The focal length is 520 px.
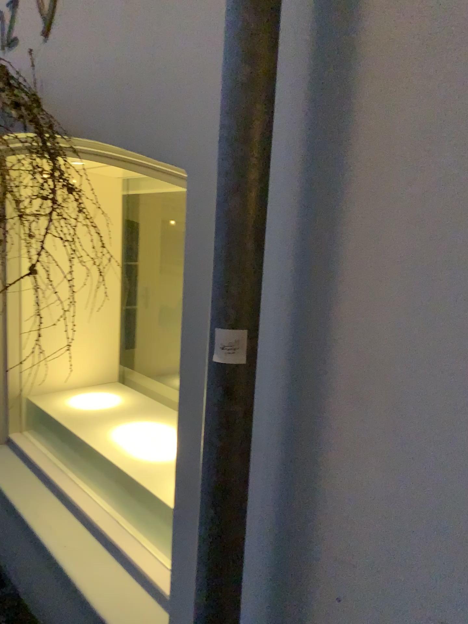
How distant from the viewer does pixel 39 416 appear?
2.33 m

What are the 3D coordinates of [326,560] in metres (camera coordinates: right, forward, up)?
(0.15, 0.81, -0.40)

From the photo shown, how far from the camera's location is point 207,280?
1.00 m

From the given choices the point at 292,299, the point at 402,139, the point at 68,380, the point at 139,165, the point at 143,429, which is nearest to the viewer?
the point at 402,139

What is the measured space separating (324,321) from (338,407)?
13 centimetres

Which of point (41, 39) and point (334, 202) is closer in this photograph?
point (334, 202)

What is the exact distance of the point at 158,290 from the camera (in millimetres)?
2555

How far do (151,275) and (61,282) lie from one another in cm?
122

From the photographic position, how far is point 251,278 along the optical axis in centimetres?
74

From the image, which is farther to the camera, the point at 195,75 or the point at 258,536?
the point at 195,75

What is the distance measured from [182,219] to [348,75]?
0.44 meters

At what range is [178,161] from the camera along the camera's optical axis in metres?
1.09

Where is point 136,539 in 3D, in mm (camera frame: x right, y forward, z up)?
(-299, 1601, -724)

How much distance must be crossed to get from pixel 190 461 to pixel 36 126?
0.93 meters

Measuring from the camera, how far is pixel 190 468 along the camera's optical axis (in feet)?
3.52

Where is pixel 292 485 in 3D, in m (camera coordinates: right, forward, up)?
(0.10, 0.85, -0.30)

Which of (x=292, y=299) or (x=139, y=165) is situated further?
(x=139, y=165)

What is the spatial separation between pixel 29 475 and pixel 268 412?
1.55 m

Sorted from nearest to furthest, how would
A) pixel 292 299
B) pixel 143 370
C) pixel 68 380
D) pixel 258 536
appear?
pixel 292 299 → pixel 258 536 → pixel 68 380 → pixel 143 370

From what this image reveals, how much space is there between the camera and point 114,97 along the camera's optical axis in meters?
1.28

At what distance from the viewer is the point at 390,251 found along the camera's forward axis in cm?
70

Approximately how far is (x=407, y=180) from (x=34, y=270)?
107 cm

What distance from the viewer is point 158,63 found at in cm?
111
